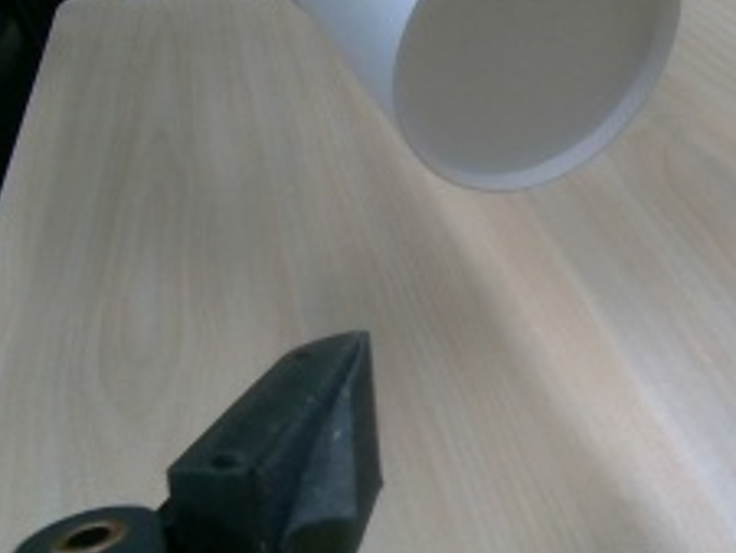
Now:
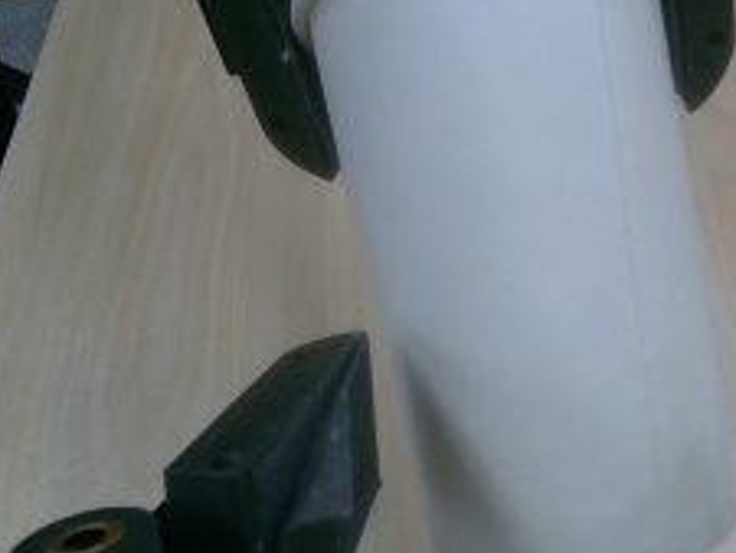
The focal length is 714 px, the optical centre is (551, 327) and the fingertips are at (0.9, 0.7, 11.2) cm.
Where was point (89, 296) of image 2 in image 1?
[76, 298]
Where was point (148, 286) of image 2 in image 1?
[129, 291]
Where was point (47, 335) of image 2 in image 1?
[42, 336]
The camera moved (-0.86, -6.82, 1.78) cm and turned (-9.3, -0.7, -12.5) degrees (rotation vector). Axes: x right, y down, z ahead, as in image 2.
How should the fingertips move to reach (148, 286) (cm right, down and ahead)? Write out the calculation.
Match in image 1: (129, 291)
Lens distortion: small
With the camera's turn undone = (129, 291) rotated by (9.3, 0.7, 12.5) degrees = (158, 81)
Disparity in y = 81 - 286 = -205 px
Pixels from centre = 81 - 327 = -246 px
Depth = (focal length · move down - pixels from centre · move ahead) / disparity = (714 · (-6.82) - (-246) · 1.78) / (-205) = (-4869.48 - (-437.88)) / (-205) = -4431.6 / (-205) = 21.6 cm
Right of the camera = (x - centre x) · depth / focal length = (148 - 551) · 21.6 / 714 = -12.2 cm
Down from the camera = (y - centre y) · depth / focal length = (286 - 327) · 21.6 / 714 = -1.2 cm
Offset = (right, down, depth) - fingertips = (-12.2, -1.2, 21.6) - (0.9, 0.7, 11.2) = (-13.1, -1.9, 10.4) cm
Between the fingers? no
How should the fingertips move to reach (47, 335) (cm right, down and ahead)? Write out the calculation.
Match in image 1: (42, 336)
Lens distortion: small
With the camera's turn undone = (42, 336) rotated by (9.3, 0.7, 12.5) degrees = (66, 109)
Disparity in y = 109 - 335 = -226 px
Pixels from centre = 109 - 327 = -218 px
Depth = (focal length · move down - pixels from centre · move ahead) / disparity = (714 · (-6.82) - (-218) · 1.78) / (-226) = (-4869.48 - (-388.04)) / (-226) = -4481.44 / (-226) = 19.8 cm
Right of the camera = (x - centre x) · depth / focal length = (47 - 551) · 19.8 / 714 = -14.0 cm
Down from the camera = (y - centre y) · depth / focal length = (335 - 327) · 19.8 / 714 = 0.2 cm
Offset = (right, down, depth) - fingertips = (-14.0, 0.2, 19.8) - (0.9, 0.7, 11.2) = (-14.9, -0.5, 8.6) cm
Between the fingers? no
